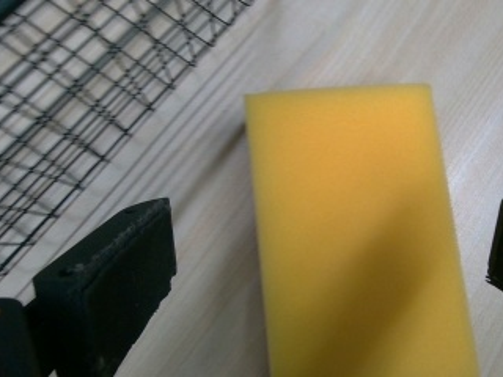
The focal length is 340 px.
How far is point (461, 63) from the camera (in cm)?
16.5
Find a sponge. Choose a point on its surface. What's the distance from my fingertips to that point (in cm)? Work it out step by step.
Where the fingertips would meet: at (332, 208), depth ≈ 11.2 cm
Sponge: at (367, 311), depth ≈ 11.0 cm
Ahead = object depth - fingertip depth = 11.0 - 11.2 = -0.2 cm
Right of the fingertips ≈ 1.1 cm
Down from the fingertips ≈ 3.3 cm
Distance = sqrt(ahead^2 + right^2 + down^2) = sqrt((-0.2)^2 + 1.1^2 + 3.3^2) = 3.5 cm
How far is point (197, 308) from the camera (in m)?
0.132
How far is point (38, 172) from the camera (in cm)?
13.0
